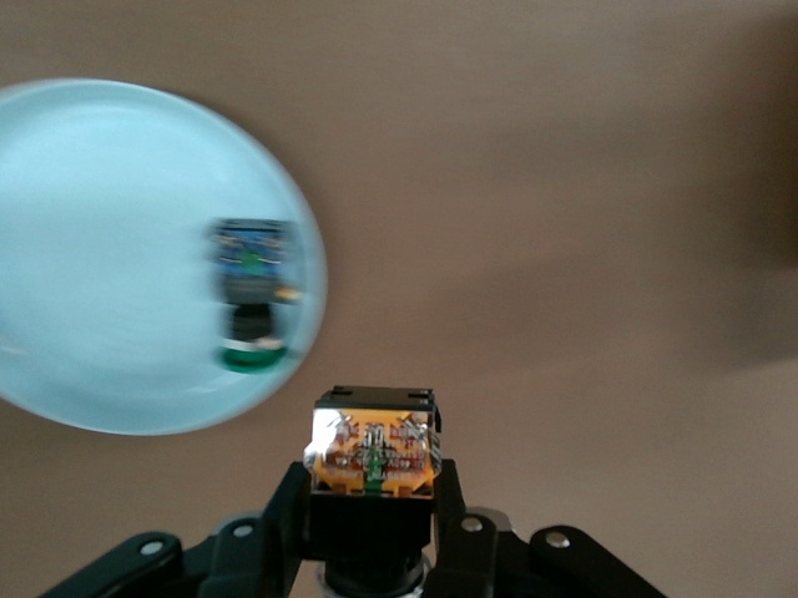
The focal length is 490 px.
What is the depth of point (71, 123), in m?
0.224
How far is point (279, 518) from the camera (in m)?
0.125
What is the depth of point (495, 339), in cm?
32.1
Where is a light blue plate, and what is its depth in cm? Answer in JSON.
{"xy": [120, 173], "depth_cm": 23.6}
